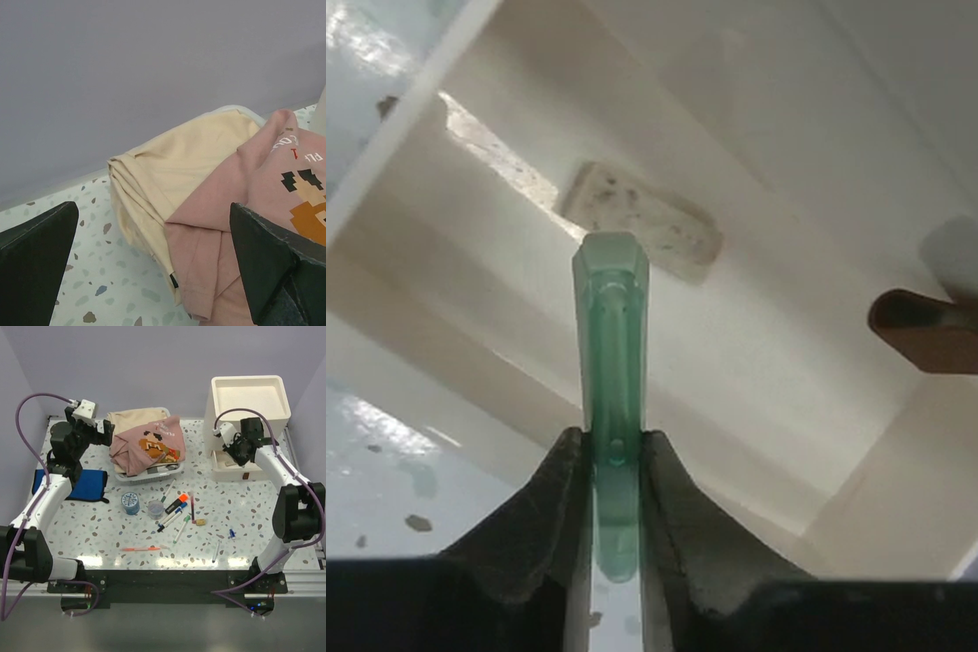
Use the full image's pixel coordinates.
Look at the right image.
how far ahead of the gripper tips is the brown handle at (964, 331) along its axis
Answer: 1.3 centimeters
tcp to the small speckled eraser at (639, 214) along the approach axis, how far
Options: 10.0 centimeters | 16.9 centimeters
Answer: 10.0 centimeters
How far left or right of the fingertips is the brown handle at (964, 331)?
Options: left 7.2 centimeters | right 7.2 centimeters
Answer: right 7.2 centimeters
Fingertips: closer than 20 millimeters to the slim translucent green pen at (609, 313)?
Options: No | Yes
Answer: No
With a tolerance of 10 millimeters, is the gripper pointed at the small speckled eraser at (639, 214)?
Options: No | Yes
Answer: No
